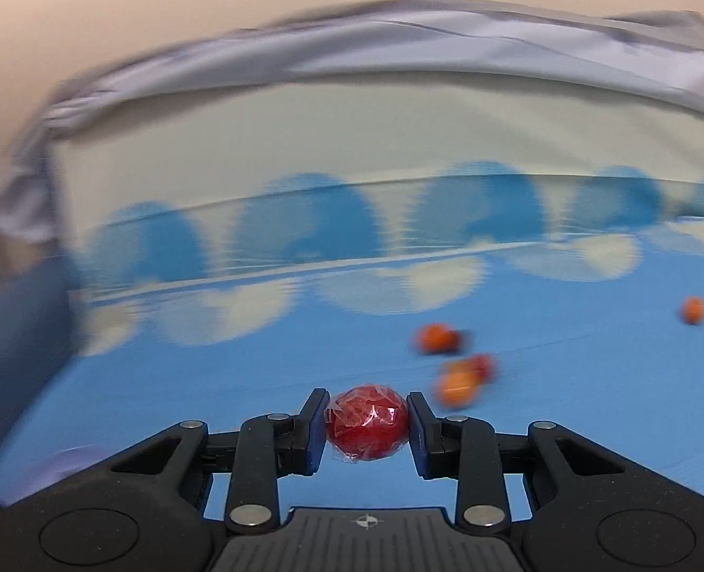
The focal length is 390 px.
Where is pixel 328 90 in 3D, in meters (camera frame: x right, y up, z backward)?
(-0.041, 0.320, -0.594)

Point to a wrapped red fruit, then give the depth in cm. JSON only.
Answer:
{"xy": [366, 423], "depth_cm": 12.1}

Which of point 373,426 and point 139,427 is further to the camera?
point 139,427

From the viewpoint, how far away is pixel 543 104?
0.590 m

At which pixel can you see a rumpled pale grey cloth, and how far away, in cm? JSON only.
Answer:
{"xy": [399, 52], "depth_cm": 56.5}

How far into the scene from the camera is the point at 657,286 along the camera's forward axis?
46.4 cm

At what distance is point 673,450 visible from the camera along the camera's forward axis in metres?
0.241

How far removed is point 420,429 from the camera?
104 millimetres

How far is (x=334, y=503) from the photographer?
0.292m

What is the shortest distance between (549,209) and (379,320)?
0.383 metres

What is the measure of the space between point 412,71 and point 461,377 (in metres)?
0.494

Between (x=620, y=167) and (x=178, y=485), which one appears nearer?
(x=178, y=485)

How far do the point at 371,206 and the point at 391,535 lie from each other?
0.620m

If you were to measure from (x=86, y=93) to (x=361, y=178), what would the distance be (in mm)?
593

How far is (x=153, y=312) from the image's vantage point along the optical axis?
65.9 centimetres

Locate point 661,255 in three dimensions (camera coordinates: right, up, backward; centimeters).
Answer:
(53.1, 6.0, -52.9)

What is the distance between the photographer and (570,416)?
1.045 feet

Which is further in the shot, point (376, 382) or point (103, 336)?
point (103, 336)

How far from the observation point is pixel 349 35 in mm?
554
